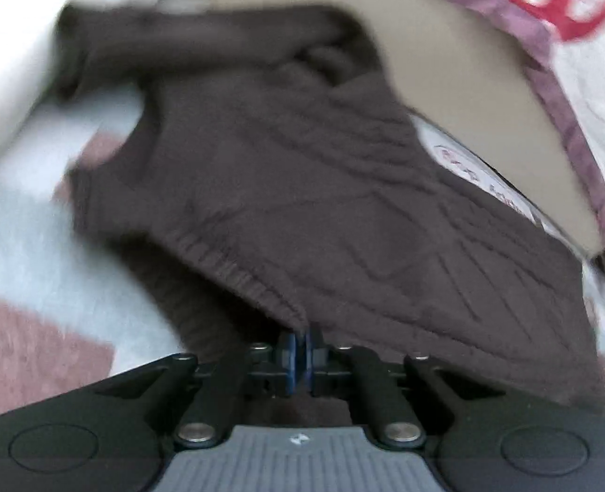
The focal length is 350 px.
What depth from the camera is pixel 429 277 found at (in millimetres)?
262

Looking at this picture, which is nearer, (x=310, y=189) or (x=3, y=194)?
(x=3, y=194)

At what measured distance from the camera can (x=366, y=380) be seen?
0.08 meters

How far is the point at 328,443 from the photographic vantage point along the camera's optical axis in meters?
0.06

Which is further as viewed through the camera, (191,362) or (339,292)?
(339,292)

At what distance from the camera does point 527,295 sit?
1.139ft

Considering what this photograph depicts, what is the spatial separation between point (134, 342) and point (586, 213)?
0.85 m

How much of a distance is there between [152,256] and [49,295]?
2.26 inches

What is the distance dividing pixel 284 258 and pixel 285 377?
0.366ft

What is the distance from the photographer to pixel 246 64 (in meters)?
0.29

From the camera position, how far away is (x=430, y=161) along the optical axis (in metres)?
0.36

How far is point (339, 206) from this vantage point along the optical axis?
0.26m

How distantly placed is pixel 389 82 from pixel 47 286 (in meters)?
0.38

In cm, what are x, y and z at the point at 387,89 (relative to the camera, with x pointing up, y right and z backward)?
(17.4, 9.4, -35.3)

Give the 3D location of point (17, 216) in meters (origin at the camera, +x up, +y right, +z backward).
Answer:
(0.018, -0.153, -0.142)

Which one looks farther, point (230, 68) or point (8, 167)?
point (230, 68)

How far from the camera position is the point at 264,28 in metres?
0.31

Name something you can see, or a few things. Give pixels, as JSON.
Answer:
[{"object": "dark brown cable-knit sweater", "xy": [302, 193]}]
